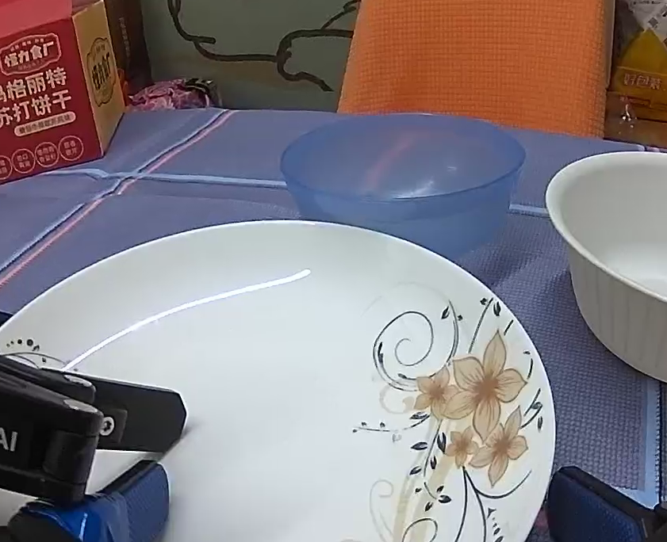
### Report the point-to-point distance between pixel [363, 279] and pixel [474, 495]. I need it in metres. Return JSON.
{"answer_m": 0.084}

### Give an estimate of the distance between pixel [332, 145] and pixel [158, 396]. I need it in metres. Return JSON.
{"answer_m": 0.155}

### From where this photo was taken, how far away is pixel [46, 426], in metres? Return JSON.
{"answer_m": 0.095}

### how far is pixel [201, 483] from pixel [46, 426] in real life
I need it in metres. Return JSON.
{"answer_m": 0.070}

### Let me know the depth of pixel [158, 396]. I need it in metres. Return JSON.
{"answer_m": 0.155}

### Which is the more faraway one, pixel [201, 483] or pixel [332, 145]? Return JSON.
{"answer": "pixel [332, 145]"}

